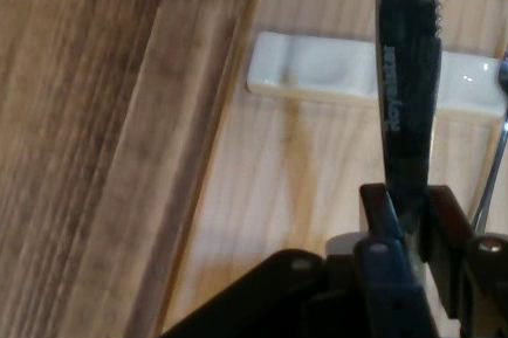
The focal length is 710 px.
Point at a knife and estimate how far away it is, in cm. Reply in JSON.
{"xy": [409, 43], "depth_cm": 15.3}
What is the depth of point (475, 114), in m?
0.459
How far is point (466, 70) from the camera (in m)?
0.467
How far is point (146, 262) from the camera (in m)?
0.375
